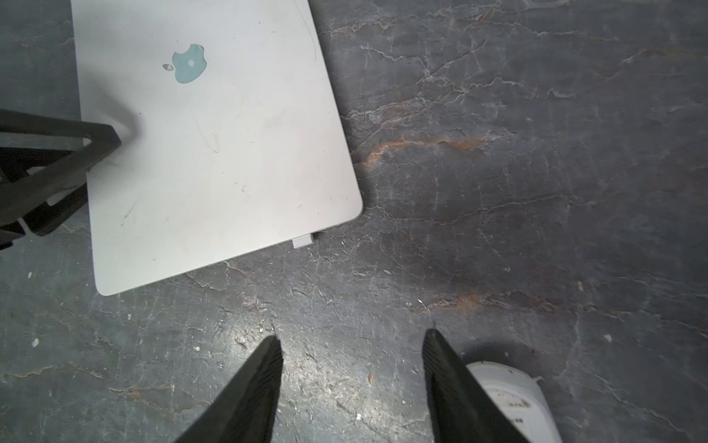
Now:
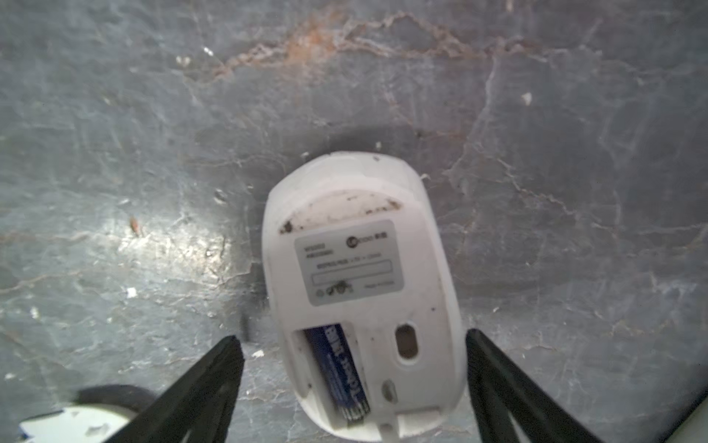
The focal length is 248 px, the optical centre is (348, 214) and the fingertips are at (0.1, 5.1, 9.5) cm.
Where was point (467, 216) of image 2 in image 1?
[578, 413]
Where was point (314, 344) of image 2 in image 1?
out of view
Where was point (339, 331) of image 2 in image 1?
out of view
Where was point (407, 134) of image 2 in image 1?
[525, 350]
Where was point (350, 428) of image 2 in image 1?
out of view
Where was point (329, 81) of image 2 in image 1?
[477, 318]
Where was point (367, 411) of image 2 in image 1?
out of view
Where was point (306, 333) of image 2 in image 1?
out of view
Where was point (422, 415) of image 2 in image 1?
out of view
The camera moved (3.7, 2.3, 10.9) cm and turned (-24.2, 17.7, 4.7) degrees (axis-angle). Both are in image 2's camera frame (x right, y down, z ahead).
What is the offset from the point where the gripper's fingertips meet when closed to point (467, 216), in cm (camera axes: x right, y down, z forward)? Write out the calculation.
In image 1: (578, 413)
Lens distortion: small, but non-square pixels can throw off triangulation
Depth by eye ≈ 10.2 cm
Right of the camera = (x - centre x) * depth / focal length = (467 - 348) * 10.2 / 248 = 4.9 cm
Down from the camera = (y - centre y) * depth / focal length = (216 - 214) * 10.2 / 248 = 0.1 cm
From the fingertips = (right, down, depth) - fingertips = (4.9, 0.1, 10.2) - (0.1, 5.1, 9.5) = (4.8, -5.0, 0.7) cm
Is that point where the fingertips would close? no
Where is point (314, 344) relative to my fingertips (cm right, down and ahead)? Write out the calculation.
In image 1: out of view, so can't triangulate
Depth by eye ≈ 7.6 cm
Right of the camera ≈ -1.0 cm
Down from the camera ≈ 3.7 cm
From the fingertips = (right, down, depth) - fingertips = (-1.0, 3.7, 7.6) - (0.1, 5.1, 9.5) = (-1.1, -1.4, -1.9) cm
Is that point where the fingertips would close? no
